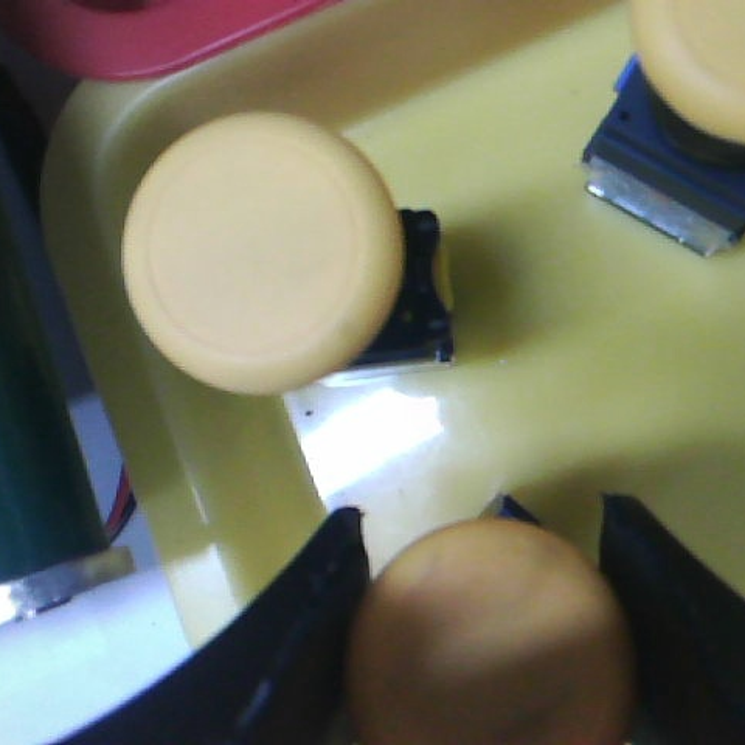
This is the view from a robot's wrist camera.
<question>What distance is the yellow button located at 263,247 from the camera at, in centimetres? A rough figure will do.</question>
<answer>10 cm.</answer>
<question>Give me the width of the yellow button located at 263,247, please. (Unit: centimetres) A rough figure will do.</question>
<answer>4 cm.</answer>
